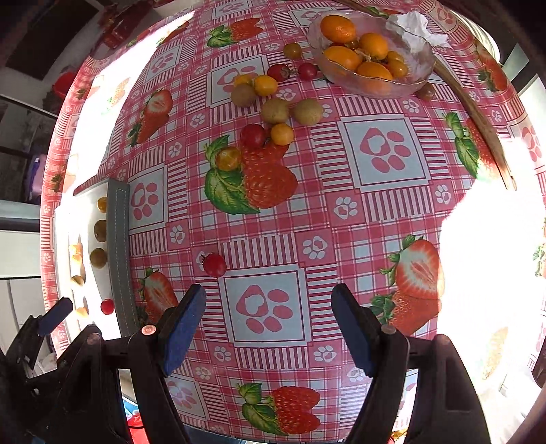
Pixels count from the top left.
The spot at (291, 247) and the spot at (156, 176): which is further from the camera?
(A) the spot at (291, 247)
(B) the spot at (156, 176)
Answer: B
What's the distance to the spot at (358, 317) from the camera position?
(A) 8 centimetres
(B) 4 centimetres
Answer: A
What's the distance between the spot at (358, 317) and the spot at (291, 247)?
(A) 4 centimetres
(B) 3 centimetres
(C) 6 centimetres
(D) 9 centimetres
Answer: D
